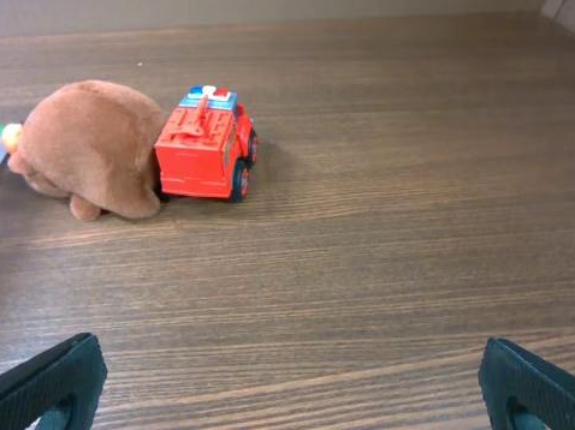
estimated depth of the plush @ (90,149) (centimetres): 26
the plush @ (90,149) lateral offset (centimetres): left 14
